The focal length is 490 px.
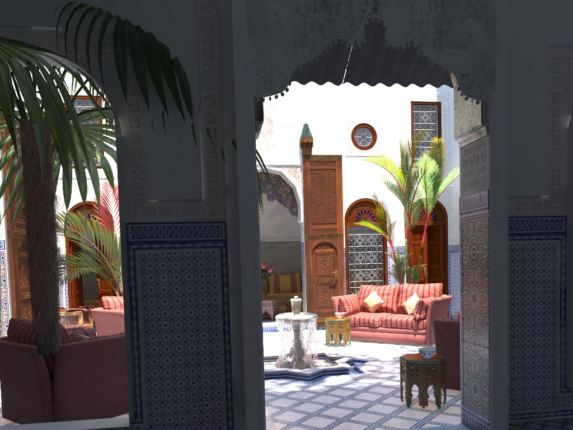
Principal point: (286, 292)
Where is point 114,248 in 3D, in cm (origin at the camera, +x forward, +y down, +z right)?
(565, -50, -198)

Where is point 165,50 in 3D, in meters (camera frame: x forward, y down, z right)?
(2.28, -1.13, -0.56)

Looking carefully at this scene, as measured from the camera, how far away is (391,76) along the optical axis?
3130mm

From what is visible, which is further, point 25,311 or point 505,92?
point 25,311

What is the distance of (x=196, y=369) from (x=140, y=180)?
0.95 meters

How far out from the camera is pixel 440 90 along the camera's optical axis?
729 centimetres

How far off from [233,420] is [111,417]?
44.6 inches

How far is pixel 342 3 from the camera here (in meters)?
2.12

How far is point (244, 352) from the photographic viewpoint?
2146mm

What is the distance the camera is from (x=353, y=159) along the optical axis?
7.17 meters

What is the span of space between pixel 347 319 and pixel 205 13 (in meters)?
3.94

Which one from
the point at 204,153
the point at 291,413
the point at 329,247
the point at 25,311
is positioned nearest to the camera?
the point at 204,153

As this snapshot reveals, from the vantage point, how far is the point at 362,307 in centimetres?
640

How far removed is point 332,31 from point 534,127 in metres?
1.23

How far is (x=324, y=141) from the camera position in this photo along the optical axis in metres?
7.09

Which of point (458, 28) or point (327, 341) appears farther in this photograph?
point (327, 341)

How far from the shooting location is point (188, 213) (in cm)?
236

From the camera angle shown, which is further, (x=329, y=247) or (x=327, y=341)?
(x=329, y=247)

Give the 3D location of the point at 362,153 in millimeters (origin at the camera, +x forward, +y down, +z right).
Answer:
(7170, -2029, 1117)

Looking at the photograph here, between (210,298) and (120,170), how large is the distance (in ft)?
2.35

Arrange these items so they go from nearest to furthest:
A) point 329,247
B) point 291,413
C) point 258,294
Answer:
point 258,294 → point 291,413 → point 329,247

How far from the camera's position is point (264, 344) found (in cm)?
604

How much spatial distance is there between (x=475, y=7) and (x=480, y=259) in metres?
1.14
